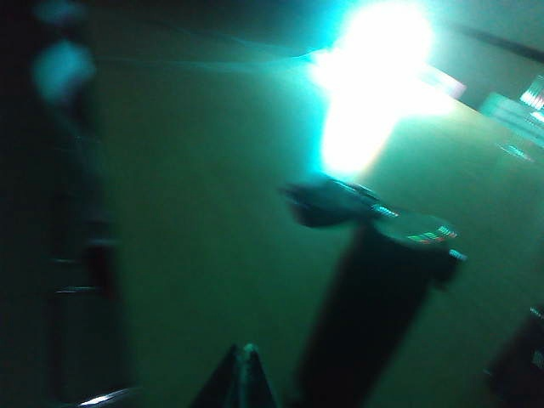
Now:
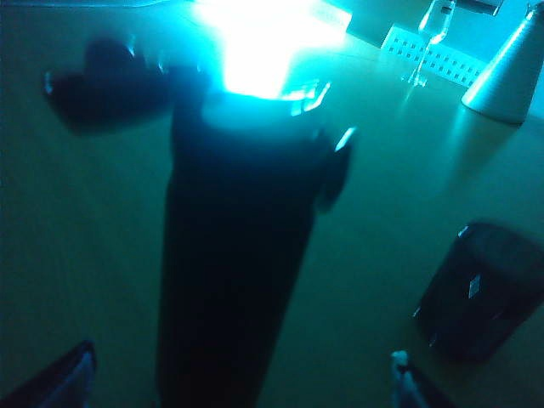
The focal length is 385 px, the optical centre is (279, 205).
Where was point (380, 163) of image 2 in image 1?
[475, 237]
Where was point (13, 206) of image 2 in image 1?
[198, 238]
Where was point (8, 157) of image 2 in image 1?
[191, 200]
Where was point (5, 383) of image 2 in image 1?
[205, 360]
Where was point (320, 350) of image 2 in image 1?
[414, 386]
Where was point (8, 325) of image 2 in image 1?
[204, 322]
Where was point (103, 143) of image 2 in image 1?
[252, 195]
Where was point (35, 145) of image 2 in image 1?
[207, 192]
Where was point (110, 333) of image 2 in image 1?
[266, 340]
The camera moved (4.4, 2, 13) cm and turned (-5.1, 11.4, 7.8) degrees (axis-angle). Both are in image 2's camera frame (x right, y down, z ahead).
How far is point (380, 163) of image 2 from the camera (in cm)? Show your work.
Same point in image 1: (475, 237)
Lens distortion: small
Corrected for the turn = (475, 237) rotated by (5.1, -11.4, -7.8) degrees = (386, 182)
Shift in y = 182 − 163 = 19 px
Pixels from centre = 182 − 205 = -23 px
Depth = (focal length × move down − pixels from centre × move ahead) ÷ shift = (385 × 2 − (-23) × 13) ÷ 19 = (770 − (-299)) ÷ 19 = 1069 ÷ 19 = 56.3 cm
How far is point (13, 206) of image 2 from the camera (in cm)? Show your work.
Same point in image 1: (198, 238)
Lens distortion: small
Corrected for the turn = (198, 238) rotated by (5.1, -11.4, -7.8) degrees = (118, 221)
Shift in x = 118 − 13 = 105 px
Pixels from centre = 118 − 279 = -161 px
Depth = (focal length × move right − pixels from centre × move ahead) ÷ shift = (385 × 4.4 − (-161) × 13) ÷ 105 = (1694 − (-2093)) ÷ 105 = 3787 ÷ 105 = 36.1 cm
